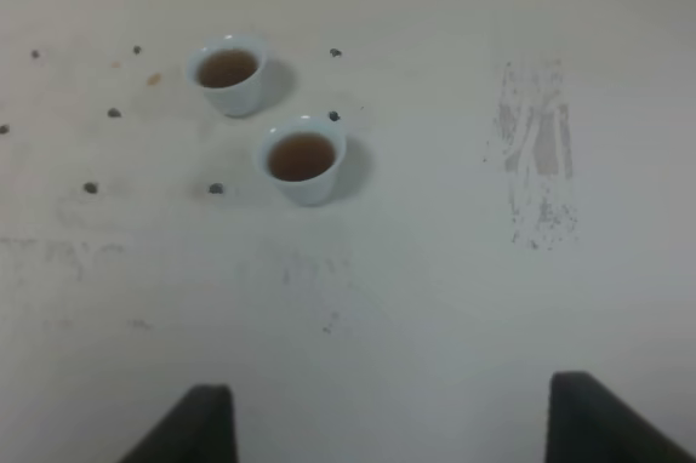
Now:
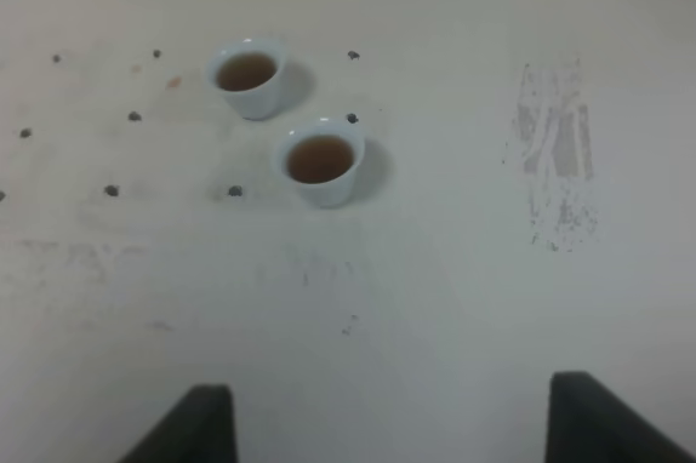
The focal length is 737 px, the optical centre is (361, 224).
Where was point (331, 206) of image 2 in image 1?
[313, 204]
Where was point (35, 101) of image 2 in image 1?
[13, 97]
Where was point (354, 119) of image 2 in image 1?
[336, 117]
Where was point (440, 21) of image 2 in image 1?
[422, 19]
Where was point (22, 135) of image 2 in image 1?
[0, 131]
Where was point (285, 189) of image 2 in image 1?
[266, 187]
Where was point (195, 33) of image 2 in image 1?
[176, 29]
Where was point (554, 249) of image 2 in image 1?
[534, 247]
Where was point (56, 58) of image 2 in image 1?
[35, 54]
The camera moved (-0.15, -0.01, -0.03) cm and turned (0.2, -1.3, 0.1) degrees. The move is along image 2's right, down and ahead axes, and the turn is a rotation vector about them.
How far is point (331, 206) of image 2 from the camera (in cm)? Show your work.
Match in image 1: (313, 204)
Lens distortion: small
Without the rotation = (313, 204) rotated by (-0.2, 1.3, -0.1) degrees = (330, 207)
Disparity in x = 330 − 331 = -1 px, too small to triangulate
Depth ≈ 47.9 cm
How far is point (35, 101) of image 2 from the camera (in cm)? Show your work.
Match in image 1: (13, 97)
Lens distortion: small
Without the rotation = (13, 97) rotated by (-0.2, 1.3, -0.1) degrees = (33, 102)
Disparity in x = 33 − 35 = -2 px, too small to triangulate
Depth ≈ 57.2 cm
